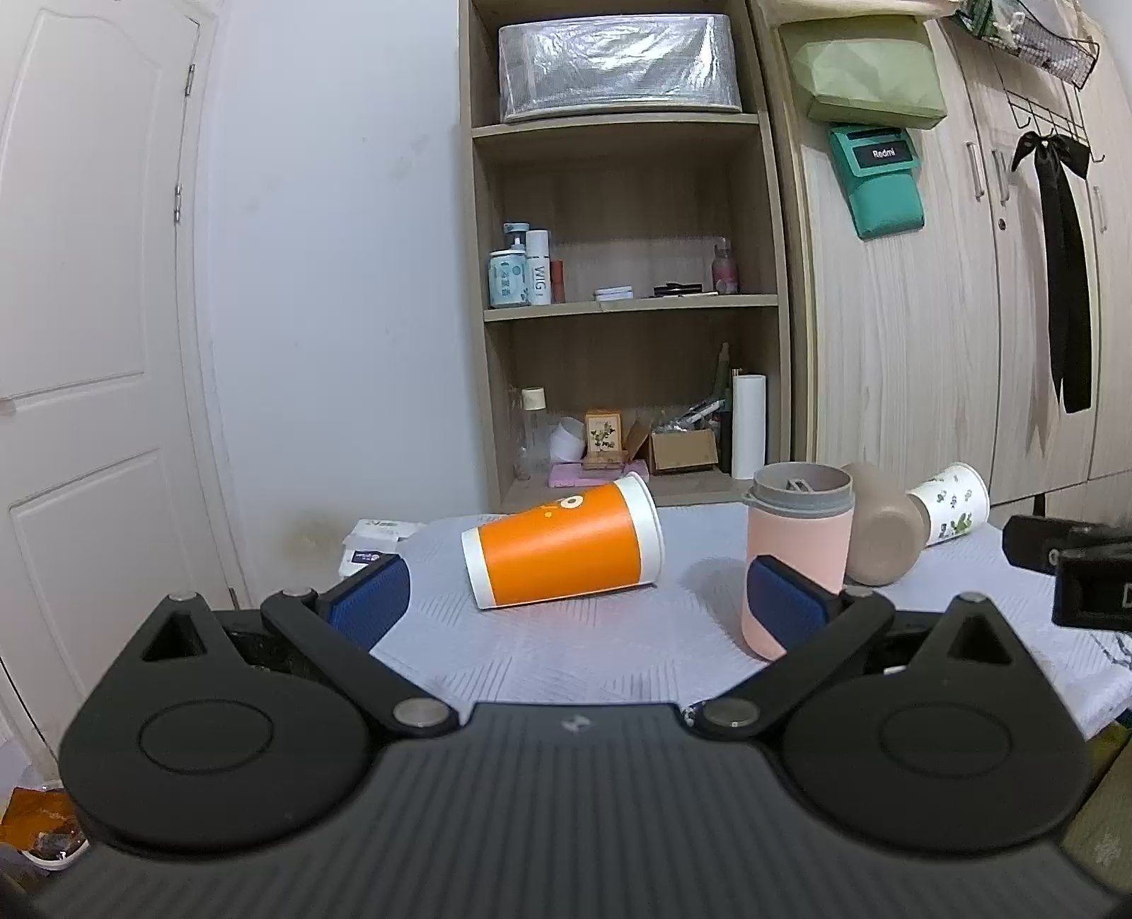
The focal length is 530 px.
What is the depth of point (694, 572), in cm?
40.6
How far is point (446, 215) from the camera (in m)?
1.095
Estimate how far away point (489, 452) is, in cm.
83.4
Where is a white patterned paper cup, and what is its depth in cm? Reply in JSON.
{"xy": [956, 499], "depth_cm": 37.5}
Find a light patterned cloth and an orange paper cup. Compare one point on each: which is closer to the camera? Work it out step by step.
Light patterned cloth: at (666, 642), depth: about 31.5 cm
Orange paper cup: at (599, 541), depth: about 35.5 cm
Depths: 31.5 < 35.5
Answer: light patterned cloth
